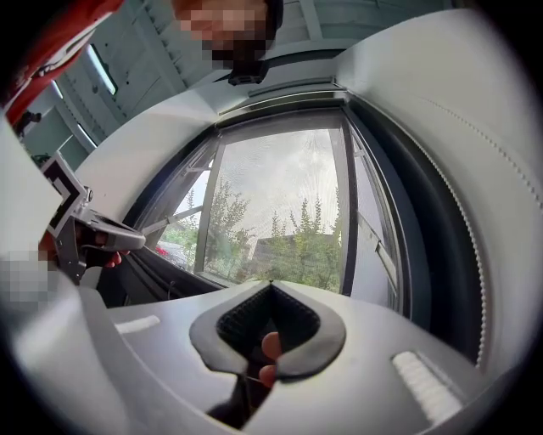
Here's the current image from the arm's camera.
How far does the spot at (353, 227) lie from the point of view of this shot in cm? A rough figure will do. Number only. 37
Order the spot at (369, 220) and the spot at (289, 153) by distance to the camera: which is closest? spot at (369, 220)
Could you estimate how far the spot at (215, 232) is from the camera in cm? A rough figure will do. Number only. 61
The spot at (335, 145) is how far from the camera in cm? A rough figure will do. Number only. 49
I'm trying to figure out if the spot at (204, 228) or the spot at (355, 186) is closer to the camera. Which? spot at (355, 186)
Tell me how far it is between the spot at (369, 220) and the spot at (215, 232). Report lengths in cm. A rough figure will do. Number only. 63
